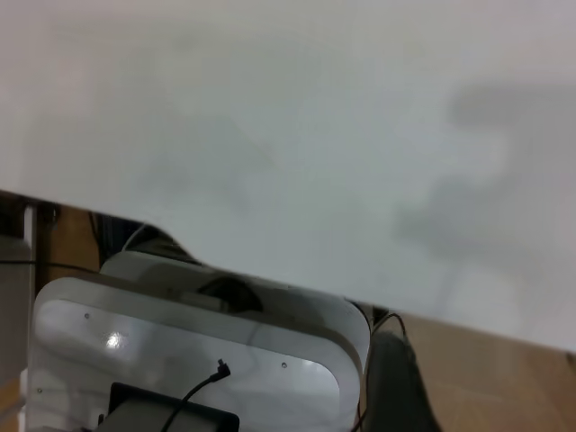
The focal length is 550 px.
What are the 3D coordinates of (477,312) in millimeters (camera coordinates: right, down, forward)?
(145, 69, 414)

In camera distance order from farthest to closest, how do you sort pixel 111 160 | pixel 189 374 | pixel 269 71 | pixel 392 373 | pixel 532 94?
pixel 189 374
pixel 111 160
pixel 269 71
pixel 532 94
pixel 392 373

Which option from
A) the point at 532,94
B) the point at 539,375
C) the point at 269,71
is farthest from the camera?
the point at 539,375

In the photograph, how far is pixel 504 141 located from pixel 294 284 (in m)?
0.19

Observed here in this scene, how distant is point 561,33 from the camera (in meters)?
0.36

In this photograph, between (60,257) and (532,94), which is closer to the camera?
(532,94)

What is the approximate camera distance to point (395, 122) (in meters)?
0.40

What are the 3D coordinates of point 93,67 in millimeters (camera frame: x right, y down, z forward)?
(-151, -122, 439)

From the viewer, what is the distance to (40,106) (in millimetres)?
456

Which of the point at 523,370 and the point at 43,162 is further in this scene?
the point at 523,370

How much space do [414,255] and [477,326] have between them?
0.07m

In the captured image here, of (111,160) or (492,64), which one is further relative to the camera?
(111,160)

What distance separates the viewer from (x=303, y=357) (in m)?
0.61

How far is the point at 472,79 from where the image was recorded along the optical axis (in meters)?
0.38

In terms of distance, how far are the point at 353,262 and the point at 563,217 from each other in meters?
0.15

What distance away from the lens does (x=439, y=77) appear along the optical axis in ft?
1.26

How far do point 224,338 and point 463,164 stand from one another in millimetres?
348

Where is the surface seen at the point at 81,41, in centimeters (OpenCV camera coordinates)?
(-15.9, -14.2, 43.6)

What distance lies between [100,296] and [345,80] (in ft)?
1.38

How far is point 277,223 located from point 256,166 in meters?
0.05

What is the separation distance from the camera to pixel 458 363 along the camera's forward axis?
3.982ft

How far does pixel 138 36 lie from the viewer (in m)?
0.42

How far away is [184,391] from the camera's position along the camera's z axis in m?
0.64
